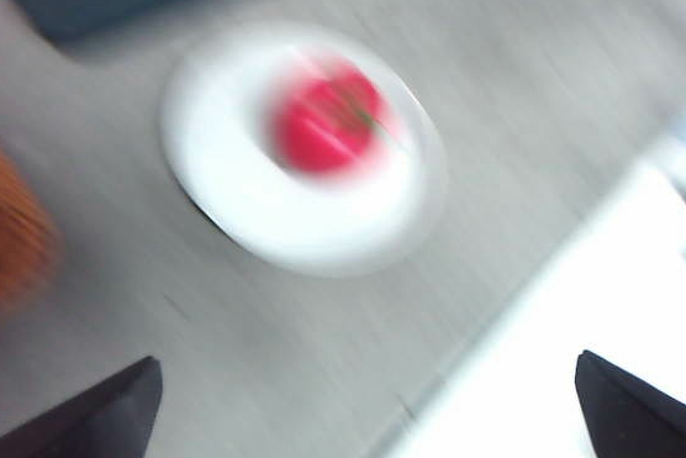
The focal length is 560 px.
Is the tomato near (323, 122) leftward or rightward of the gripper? left
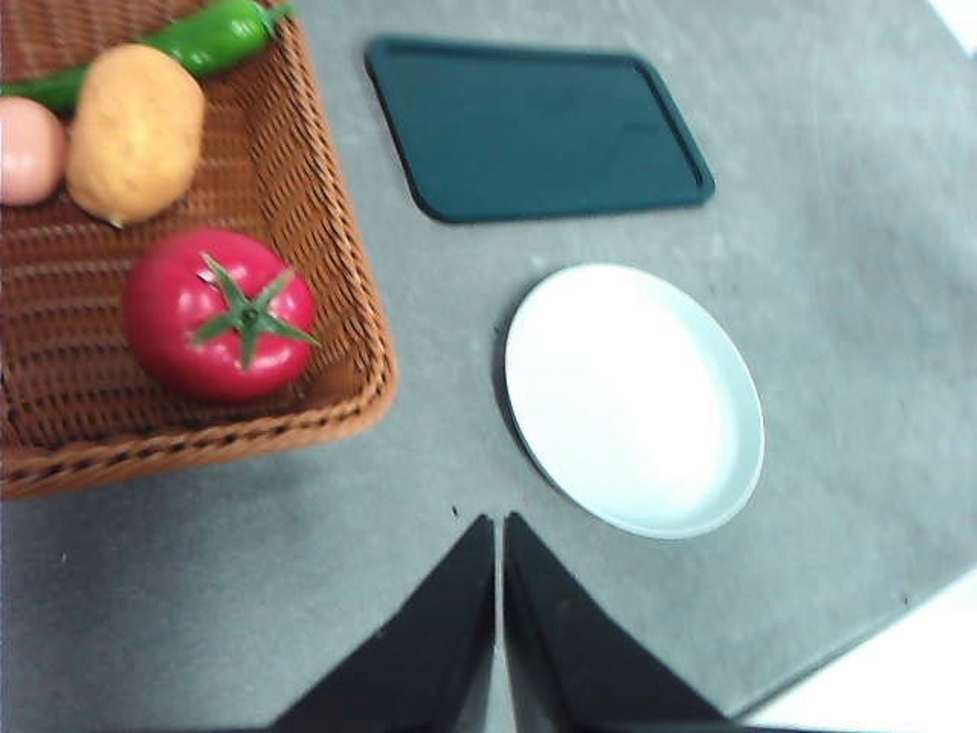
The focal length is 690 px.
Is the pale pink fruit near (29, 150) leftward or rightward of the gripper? left
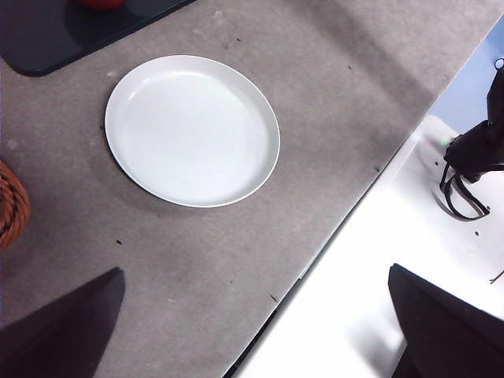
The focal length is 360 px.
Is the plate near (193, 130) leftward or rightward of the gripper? left
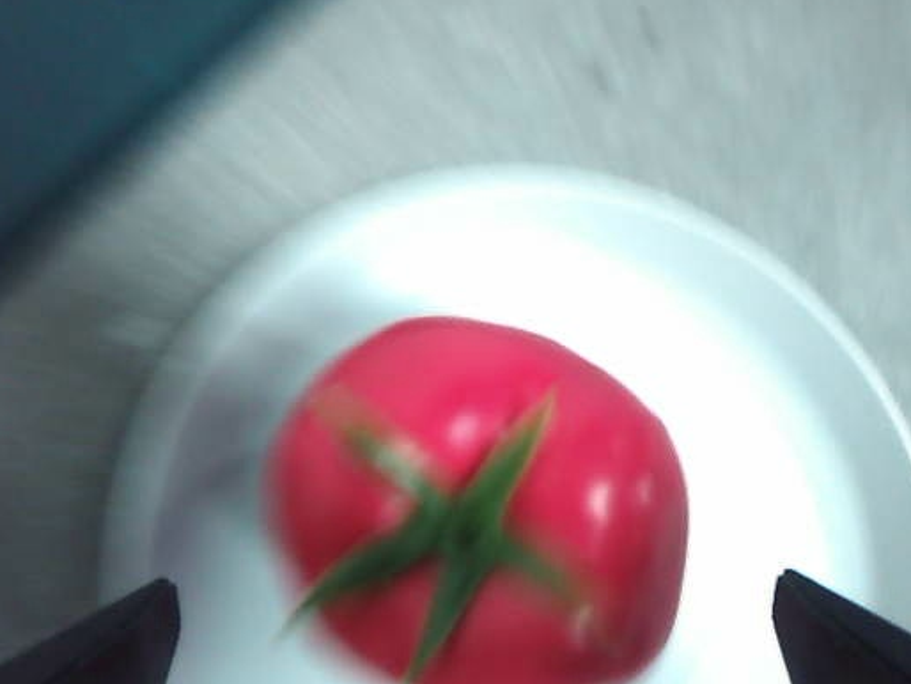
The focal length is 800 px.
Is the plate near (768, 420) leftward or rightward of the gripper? right
